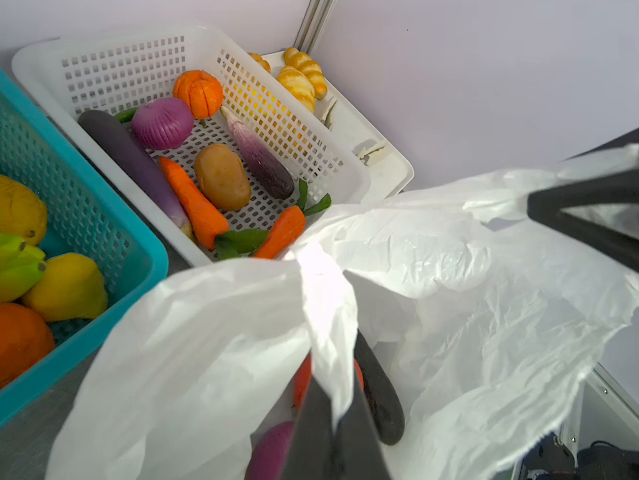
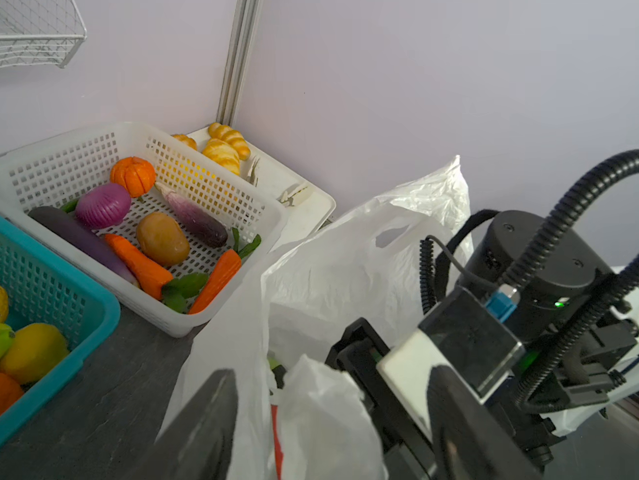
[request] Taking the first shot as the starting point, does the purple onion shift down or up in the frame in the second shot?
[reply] down
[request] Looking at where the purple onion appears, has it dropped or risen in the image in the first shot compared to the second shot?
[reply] risen
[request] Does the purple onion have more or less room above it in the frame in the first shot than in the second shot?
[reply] less
